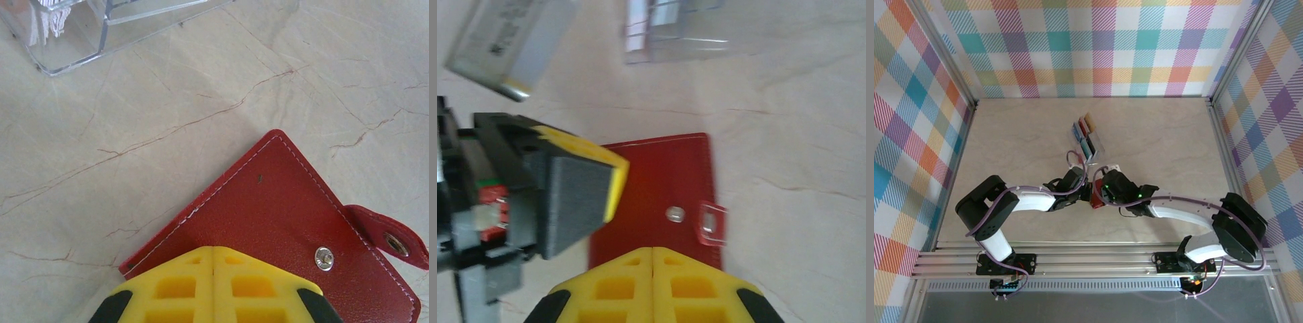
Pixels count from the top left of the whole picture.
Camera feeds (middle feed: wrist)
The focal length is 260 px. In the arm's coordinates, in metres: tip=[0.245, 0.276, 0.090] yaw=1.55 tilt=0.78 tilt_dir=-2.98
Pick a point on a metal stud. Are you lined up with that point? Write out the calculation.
Metal stud: at (673, 213)
Going straight down, the gripper lands at: (674, 254)
Error right in the image ≈ -0.001 m
Error up in the image ≈ 0.025 m
Image right, in the arm's axes = (cos(yaw), sin(yaw)) = (cos(1.55), sin(1.55)) = (0.021, 1.000)
Image up, in the arm's axes = (-sin(yaw), cos(yaw)) = (-1.000, 0.021)
Move = error right × image right + error up × image up = -0.001 × (0.021, 1.000) + 0.025 × (-1.000, 0.021) = (-0.025, 0.000) m
Target = tip + move = (0.245, 0.276) + (-0.025, 0.000) = (0.220, 0.276) m
Length of the move = √((-0.025)² + 0.000²) = 0.025 m
Lined up (within 0.02 m)? 0.025 ≥ 0.02, so no
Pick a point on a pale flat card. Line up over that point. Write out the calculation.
Pale flat card: at (507, 46)
Going straight down, the gripper lands at: (674, 254)
Error right in the image ≈ -0.043 m
Error up in the image ≈ 0.071 m
Image right, in the arm's axes = (cos(yaw), sin(yaw)) = (cos(1.55), sin(1.55)) = (0.021, 1.000)
Image up, in the arm's axes = (-sin(yaw), cos(yaw)) = (-1.000, 0.021)
Move = error right × image right + error up × image up = -0.043 × (0.021, 1.000) + 0.071 × (-1.000, 0.021) = (-0.072, -0.042) m
Target = tip + move = (0.245, 0.276) + (-0.072, -0.042) = (0.173, 0.234) m
Length of the move = √((-0.072)² + (-0.042)²) = 0.083 m
Lined up before the move (within 0.02 m)? 0.083 ≥ 0.02, so no
